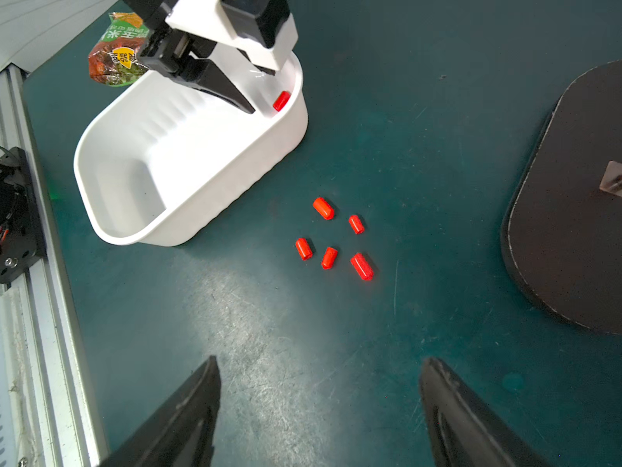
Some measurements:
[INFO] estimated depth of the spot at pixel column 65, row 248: 35.0 cm
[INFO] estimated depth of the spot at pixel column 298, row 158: 30.3 cm
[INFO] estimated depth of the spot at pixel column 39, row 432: 28.6 cm
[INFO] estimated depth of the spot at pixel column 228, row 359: 26.0 cm
